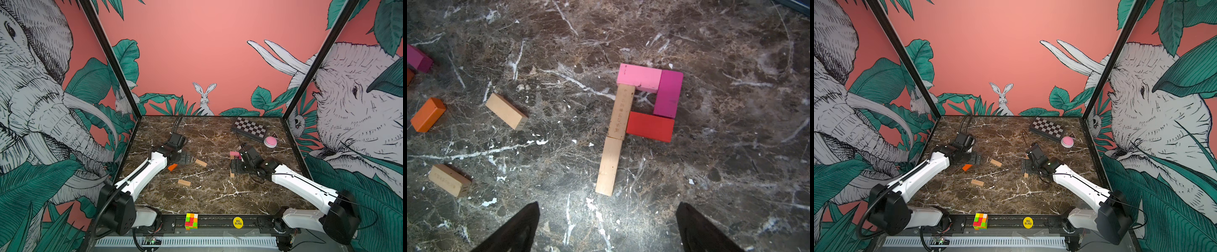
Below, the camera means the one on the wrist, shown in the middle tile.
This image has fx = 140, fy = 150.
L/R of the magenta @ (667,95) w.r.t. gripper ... Right
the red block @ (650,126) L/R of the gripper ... Right
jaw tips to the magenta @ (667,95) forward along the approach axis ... 13.2cm
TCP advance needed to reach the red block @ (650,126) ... 11.4cm
